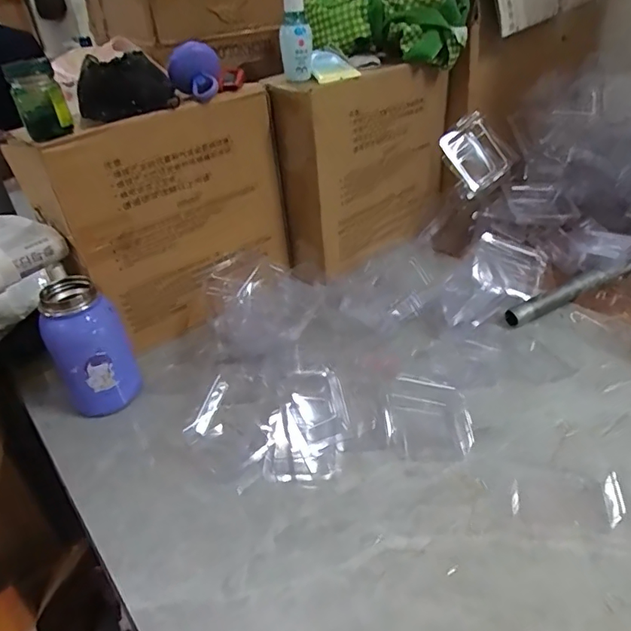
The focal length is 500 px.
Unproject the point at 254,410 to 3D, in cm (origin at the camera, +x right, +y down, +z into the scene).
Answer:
(-6.4, 10.1, 52.8)

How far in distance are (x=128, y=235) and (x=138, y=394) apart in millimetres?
183

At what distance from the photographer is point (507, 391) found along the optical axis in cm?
53.7

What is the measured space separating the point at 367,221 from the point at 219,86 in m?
0.284

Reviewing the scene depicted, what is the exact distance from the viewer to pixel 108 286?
0.579m

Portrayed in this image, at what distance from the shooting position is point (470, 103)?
755 millimetres

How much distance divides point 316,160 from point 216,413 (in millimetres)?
336

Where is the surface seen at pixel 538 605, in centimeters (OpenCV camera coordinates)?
(15.8, 20.5, 35.3)

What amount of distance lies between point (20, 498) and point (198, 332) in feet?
1.102

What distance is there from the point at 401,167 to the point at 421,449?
453mm

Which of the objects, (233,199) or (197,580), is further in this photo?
(233,199)

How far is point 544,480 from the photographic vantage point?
43.7cm

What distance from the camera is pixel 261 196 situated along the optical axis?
2.179ft

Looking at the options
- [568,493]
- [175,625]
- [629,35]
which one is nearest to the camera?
[175,625]

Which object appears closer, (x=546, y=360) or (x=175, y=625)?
(x=175, y=625)

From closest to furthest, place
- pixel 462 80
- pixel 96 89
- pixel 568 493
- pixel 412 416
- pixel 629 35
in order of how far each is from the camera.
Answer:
pixel 568 493 → pixel 412 416 → pixel 96 89 → pixel 462 80 → pixel 629 35

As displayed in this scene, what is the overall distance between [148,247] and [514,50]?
615 millimetres

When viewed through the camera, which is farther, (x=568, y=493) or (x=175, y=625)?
(x=568, y=493)

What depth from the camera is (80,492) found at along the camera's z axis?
0.476 m

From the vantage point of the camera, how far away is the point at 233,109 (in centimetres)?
59.7

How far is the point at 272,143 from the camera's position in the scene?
0.641 meters

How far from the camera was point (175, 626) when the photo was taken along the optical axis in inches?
14.28

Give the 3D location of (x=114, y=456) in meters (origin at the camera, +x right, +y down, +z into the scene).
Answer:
(-0.205, 0.144, 0.508)
